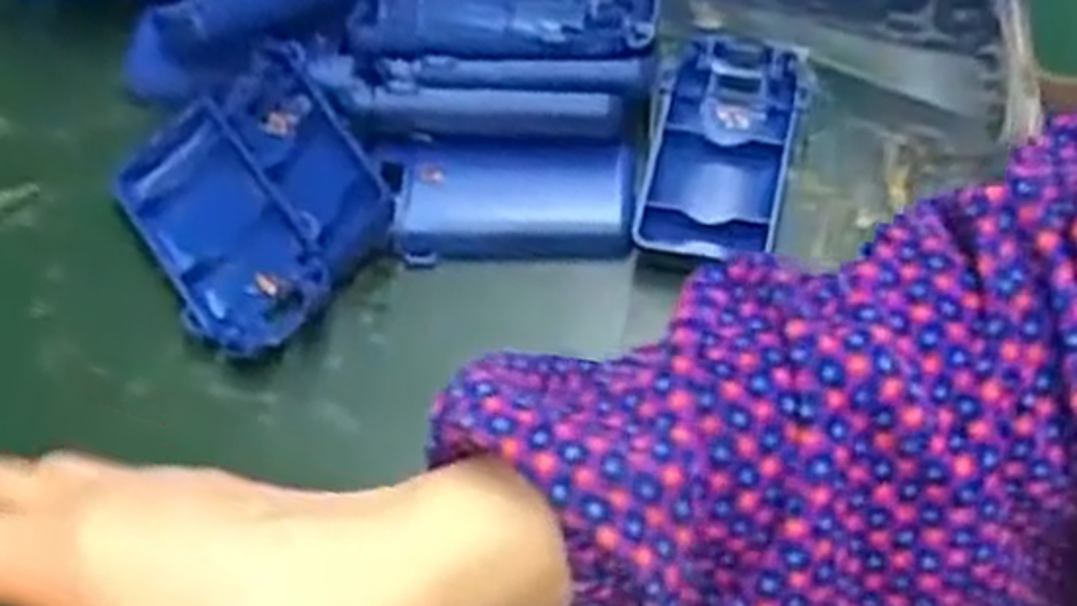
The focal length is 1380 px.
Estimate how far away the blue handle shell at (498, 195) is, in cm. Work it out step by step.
Opposite edges: (394, 204), (635, 201)
Physical size ≈ 8.3 cm
Size in the image = sqrt((635 - 394)^2 + (204 - 201)^2) = 241 px
Distance from the camera = focal length * physical size / size in the image = 1380 * 8.3 / 241 = 47.5 cm
